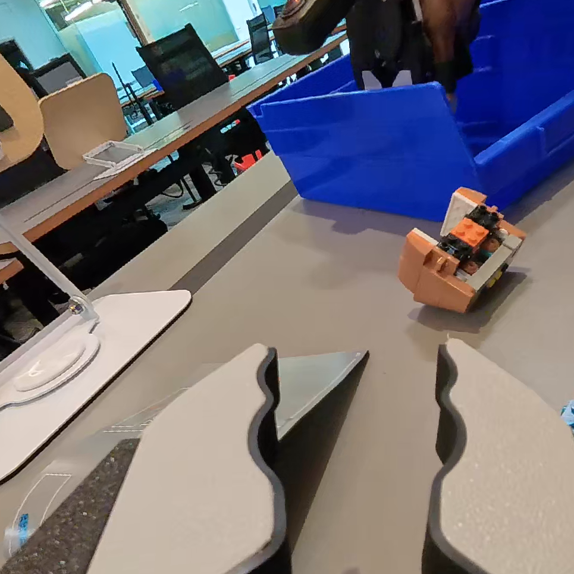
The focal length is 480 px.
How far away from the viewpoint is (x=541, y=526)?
0.06 metres

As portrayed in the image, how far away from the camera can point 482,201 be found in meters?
0.28

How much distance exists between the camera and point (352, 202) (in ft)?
1.59

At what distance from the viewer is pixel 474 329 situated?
0.26 m

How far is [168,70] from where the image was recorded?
3274 mm

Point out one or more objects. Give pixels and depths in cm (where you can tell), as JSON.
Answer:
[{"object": "blue bin", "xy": [377, 157], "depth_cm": 39.8}, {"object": "clear plastic bag", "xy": [37, 509]}]

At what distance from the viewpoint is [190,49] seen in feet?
11.22

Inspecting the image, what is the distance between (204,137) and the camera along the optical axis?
2277 mm

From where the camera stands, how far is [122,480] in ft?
0.27
